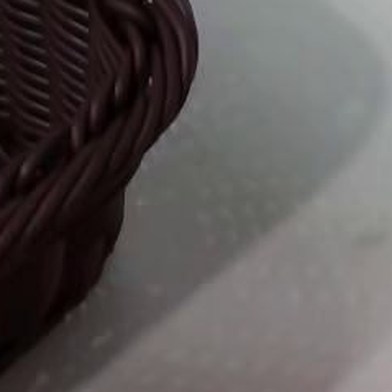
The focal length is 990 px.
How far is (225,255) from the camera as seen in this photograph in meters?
0.367

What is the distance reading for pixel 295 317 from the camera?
0.351 meters

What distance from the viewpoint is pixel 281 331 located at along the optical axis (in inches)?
13.74

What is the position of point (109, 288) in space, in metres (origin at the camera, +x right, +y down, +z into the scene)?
(-0.032, 0.033, 0.364)

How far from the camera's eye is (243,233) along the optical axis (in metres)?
0.371

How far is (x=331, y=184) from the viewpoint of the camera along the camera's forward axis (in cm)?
37.9

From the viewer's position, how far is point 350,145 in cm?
38.8

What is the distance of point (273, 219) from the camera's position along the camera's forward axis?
373 mm

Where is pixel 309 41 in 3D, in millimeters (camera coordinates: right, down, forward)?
(48, -65, 417)

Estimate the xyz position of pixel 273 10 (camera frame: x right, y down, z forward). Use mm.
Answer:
(33, -81, 428)

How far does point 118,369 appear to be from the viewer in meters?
0.347

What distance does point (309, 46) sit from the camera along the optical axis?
416mm
